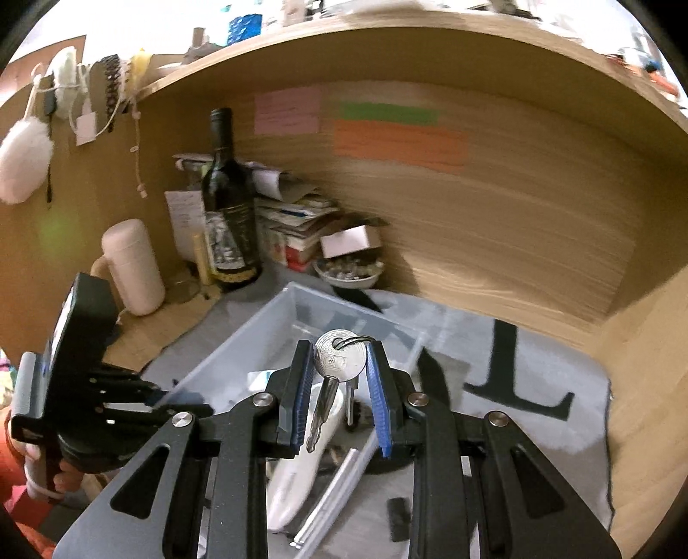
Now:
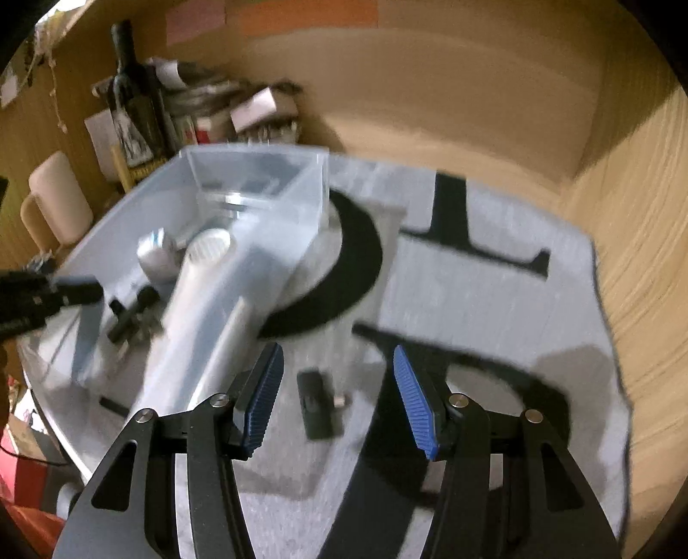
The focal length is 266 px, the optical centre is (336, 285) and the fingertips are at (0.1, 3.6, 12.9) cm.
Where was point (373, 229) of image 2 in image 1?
[444, 383]
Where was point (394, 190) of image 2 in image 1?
[461, 342]
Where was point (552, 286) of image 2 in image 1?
[570, 424]
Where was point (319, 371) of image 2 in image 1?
[403, 498]
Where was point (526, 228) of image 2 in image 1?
[559, 375]
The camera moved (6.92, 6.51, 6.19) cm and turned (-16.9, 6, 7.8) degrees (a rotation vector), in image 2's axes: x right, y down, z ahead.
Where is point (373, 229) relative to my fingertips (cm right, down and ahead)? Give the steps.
Match in image 1: (444, 383)
Lens distortion: too large to triangulate
Depth ≈ 24.7 cm
Right of the camera ≈ 3.6 cm
Down from the camera ≈ -5.3 cm
From the fingertips = (right, down, depth) − fingertips = (3.6, -5.3, 24.7) − (0.1, 3.6, 12.9) = (3.5, -8.9, 11.8) cm
Is that point where the fingertips would close? no
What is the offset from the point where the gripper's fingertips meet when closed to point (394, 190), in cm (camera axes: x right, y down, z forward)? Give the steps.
Match in image 1: (461, 342)
Lens distortion: too large to triangulate
Depth ≈ 28.7 cm
Right of the camera ≈ 6.7 cm
Down from the camera ≈ -11.0 cm
From the fingertips = (right, down, depth) − fingertips = (6.7, -11.0, 28.7) − (0.1, 3.6, 12.9) = (6.6, -14.6, 15.8) cm
Is that point where the fingertips would close? no
